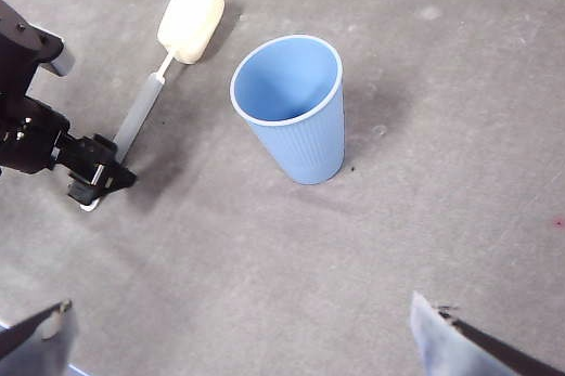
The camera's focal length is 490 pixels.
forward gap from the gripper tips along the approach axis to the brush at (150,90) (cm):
43
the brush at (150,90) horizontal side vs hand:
left
